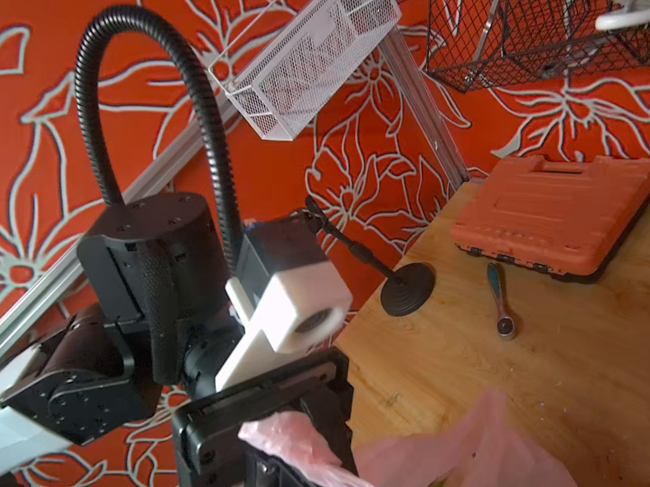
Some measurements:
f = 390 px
[request] The black round stand seen at 409,286 from the orange case seen at 546,218, distance?
[reply] 10.6 inches.
[request] 9 inches: is the black round stand seen at 409,286 wider than that?
[reply] No.
[request] Out of the orange case and the black round stand seen at 409,286, which is closer in?
[reply] The orange case.
